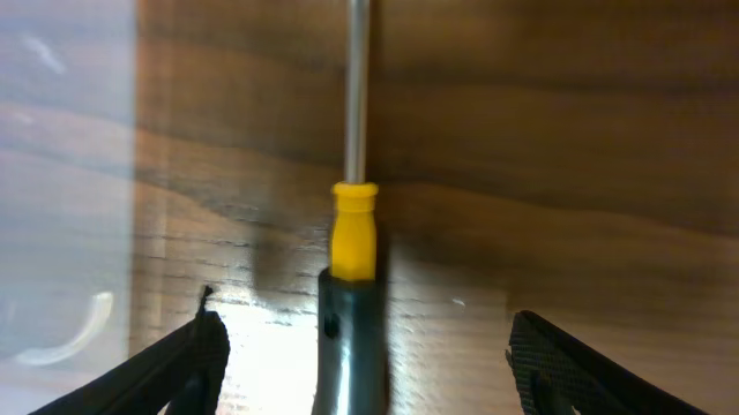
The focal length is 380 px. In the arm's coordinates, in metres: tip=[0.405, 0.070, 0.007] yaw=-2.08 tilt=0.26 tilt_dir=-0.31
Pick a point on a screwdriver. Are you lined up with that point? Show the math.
Screwdriver: at (351, 249)
Spot straight below the gripper: (365, 340)
Gap right in the picture: about -0.004 m
Gap up in the picture: about 0.023 m
Picture right, in the arm's axes = (cos(yaw), sin(yaw)) = (cos(-2.08), sin(-2.08)) = (-0.487, -0.873)
Picture up, in the arm's axes = (-sin(yaw), cos(yaw)) = (0.873, -0.487)
Move = gap right * picture right + gap up * picture up = -0.004 * (-0.487, -0.873) + 0.023 * (0.873, -0.487) = (0.022, -0.008) m
Goal = tip + move = (0.405, 0.070) + (0.022, -0.008) = (0.427, 0.062) m
Distance to move = sqrt(0.022^2 + (-0.008)^2) = 0.023 m
Lined up (within 0.02 m)? 0.023 >= 0.02, so no
